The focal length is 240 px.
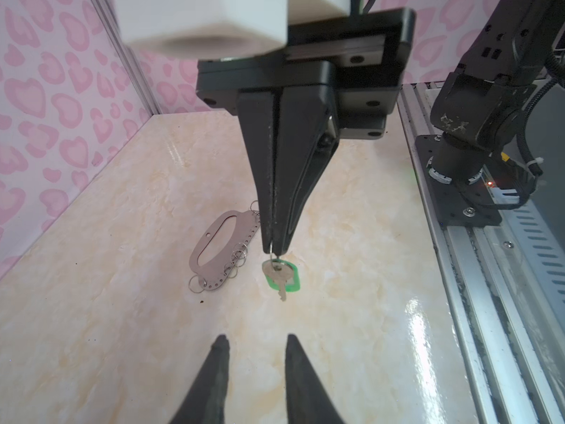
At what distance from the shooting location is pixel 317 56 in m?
0.107

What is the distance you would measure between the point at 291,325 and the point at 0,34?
700 millimetres

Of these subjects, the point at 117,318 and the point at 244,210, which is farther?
the point at 244,210

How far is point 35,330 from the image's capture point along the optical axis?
31.1cm

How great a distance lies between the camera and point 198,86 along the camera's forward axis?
0.121 m

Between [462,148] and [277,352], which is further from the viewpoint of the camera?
[462,148]

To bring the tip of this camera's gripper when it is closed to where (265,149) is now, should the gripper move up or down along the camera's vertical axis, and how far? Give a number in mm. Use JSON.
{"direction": "up", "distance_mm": 80}

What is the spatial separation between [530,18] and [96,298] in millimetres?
611

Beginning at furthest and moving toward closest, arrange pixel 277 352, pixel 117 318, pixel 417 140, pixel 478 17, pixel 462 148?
pixel 478 17
pixel 417 140
pixel 462 148
pixel 117 318
pixel 277 352

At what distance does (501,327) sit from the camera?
11.10 inches

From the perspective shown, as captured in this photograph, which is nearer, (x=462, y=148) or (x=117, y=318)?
(x=117, y=318)

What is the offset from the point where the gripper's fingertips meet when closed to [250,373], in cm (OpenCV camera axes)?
(-2.5, 11.9, 17.1)

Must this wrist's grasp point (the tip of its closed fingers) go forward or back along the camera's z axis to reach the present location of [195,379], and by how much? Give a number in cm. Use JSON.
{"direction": "back", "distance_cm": 2.6}

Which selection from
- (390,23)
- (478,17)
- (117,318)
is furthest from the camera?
(478,17)

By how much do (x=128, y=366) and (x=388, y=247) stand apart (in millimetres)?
371

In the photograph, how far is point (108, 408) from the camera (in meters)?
0.249

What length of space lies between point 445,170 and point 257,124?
1.243ft

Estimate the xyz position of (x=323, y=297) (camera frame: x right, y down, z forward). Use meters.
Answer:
(0.050, 0.103, 0.313)

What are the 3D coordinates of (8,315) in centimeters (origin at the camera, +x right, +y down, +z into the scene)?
(-44.0, 15.6, 32.8)

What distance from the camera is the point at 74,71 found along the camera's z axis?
20.22 inches

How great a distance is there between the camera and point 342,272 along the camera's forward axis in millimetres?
334

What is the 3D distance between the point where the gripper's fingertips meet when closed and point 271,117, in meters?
0.094

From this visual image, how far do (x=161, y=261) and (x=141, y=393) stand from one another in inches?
6.61

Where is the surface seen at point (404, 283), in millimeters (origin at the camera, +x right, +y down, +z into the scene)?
(150, 84, 319)

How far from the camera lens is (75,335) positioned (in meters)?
0.303

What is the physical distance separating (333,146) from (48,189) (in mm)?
640

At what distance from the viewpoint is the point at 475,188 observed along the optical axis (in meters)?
0.390
